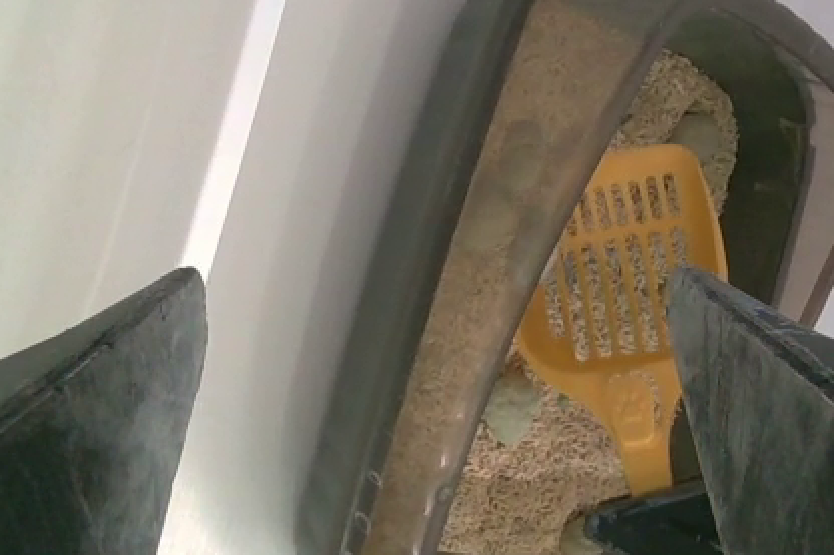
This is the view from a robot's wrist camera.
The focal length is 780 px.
- lateral correction for the litter box seen at (x=554, y=43): right
- gripper approach offset of the litter box seen at (x=554, y=43): 15.1 centimetres
- the scoop seen at (x=594, y=333) camera distance: 35.9 centimetres
- left/right shift for the scoop seen at (x=594, y=333): right by 7.1 centimetres
